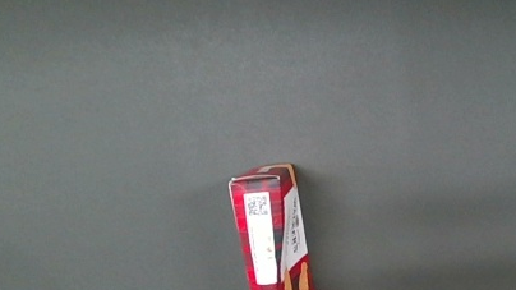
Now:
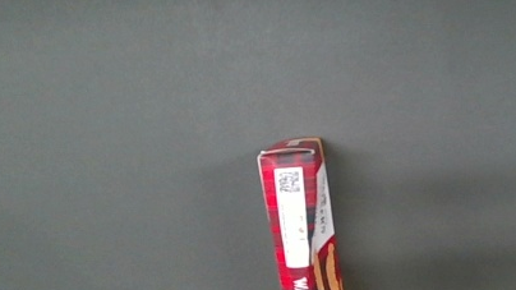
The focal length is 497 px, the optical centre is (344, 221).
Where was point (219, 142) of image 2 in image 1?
[198, 169]
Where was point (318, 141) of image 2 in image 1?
[290, 167]
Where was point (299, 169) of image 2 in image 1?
[266, 194]
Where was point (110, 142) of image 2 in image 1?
[98, 170]
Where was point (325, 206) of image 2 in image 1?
[297, 227]
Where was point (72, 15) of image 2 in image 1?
[62, 56]
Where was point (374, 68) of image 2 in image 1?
[341, 99]
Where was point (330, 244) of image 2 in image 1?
[303, 263]
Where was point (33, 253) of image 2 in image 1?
[27, 275]
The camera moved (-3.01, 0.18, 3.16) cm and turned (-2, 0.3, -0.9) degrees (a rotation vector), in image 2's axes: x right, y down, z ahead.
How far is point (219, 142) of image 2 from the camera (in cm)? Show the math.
In image 1: (198, 169)
Lens distortion: small
Without the rotation = (198, 169) rotated by (2, -0.3, 0.9) degrees = (196, 149)
Disparity in x = 196 - 219 = -23 px
Pixels from centre = 196 - 344 = -148 px
Depth = (focal length * move right - pixels from centre * move ahead) / disparity = (497 * (-3.01) - (-148) * 3.16) / (-23) = (-1495.97 - (-467.68)) / (-23) = -1028.29 / (-23) = 44.7 cm
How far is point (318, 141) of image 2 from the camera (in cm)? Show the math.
In image 1: (290, 167)
Lens distortion: small
Without the rotation = (290, 167) rotated by (2, -0.3, 0.9) degrees = (288, 148)
Disparity in x = 288 - 318 = -30 px
Pixels from centre = 288 - 344 = -56 px
Depth = (focal length * move right - pixels from centre * move ahead) / disparity = (497 * (-3.01) - (-56) * 3.16) / (-30) = (-1495.97 - (-176.96)) / (-30) = -1319.01 / (-30) = 44.0 cm
